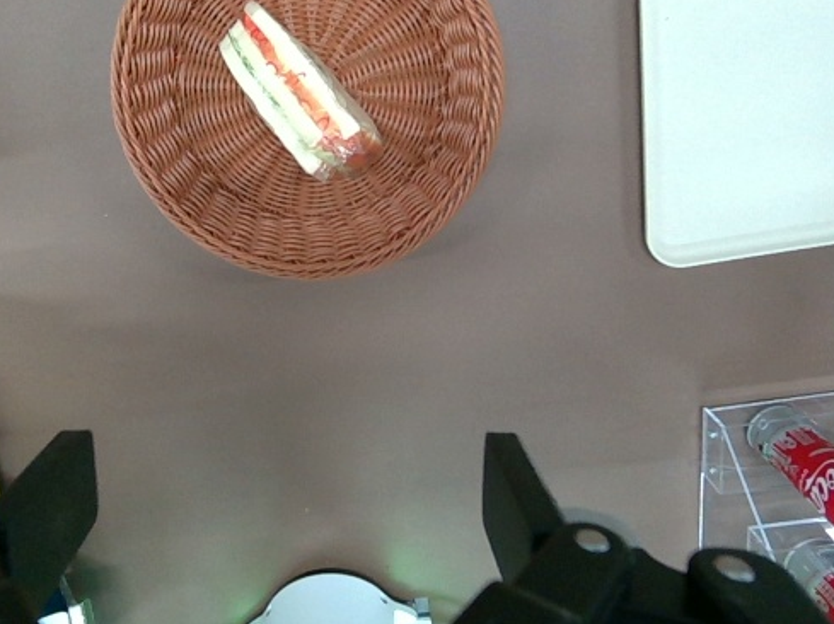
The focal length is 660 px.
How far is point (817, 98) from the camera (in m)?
0.548
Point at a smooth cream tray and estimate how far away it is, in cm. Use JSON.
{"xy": [766, 101], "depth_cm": 54.8}
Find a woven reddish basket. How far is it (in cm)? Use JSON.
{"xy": [159, 138], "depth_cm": 52.4}
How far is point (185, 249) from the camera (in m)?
0.588
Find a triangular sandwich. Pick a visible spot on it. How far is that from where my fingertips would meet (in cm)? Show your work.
Where the fingertips would meet: pixel (294, 442), depth ≈ 16.3 cm
Triangular sandwich: pixel (297, 94), depth ≈ 44.9 cm
Ahead = object depth − fingertip depth = 44.9 − 16.3 = 28.6 cm
Right of the fingertips ≈ -1.9 cm
Down from the fingertips ≈ -14.5 cm
Straight-line distance = √(ahead² + right² + down²) = √(28.6² + (-1.9)² + (-14.5)²) = 32.1 cm
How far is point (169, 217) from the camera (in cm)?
52.4
